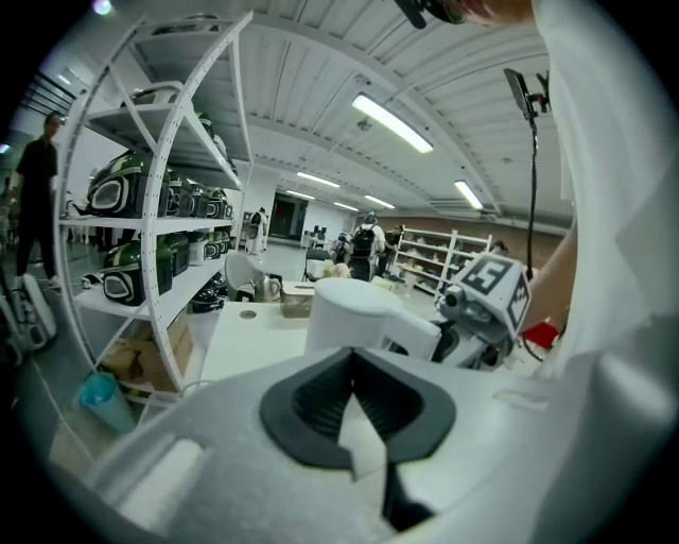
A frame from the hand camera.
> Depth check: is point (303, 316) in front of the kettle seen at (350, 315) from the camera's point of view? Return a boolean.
false
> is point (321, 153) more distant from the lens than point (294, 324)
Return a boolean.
true
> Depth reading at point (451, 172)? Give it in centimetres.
267.3cm
